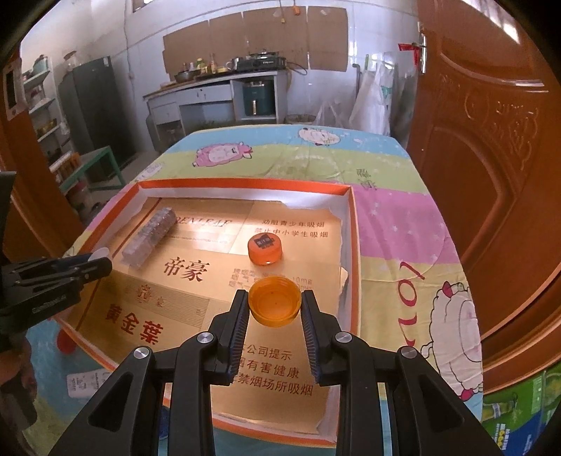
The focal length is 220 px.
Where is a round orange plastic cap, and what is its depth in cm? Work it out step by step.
Pixel: (275, 298)
Edges: (274, 276), (274, 327)
Span in the image = 327 - 276 = 51 px
Real span ~ 2.9 cm
Depth = focal length * real span / span in the image = 220 * 2.9 / 51 = 12.5 cm
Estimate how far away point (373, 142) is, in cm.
39.5
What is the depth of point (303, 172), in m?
0.302
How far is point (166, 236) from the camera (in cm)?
22.3
